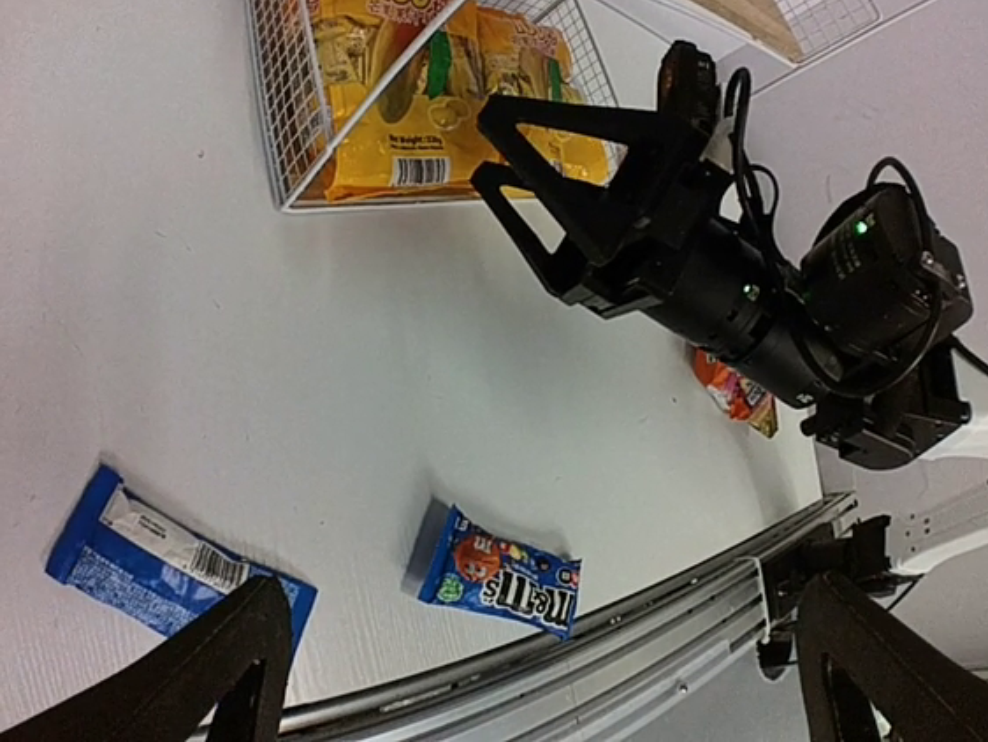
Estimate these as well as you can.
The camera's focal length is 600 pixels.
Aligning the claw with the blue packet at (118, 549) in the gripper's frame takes 20.6cm left and 11.2cm down.
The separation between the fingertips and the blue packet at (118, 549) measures 25.1cm.
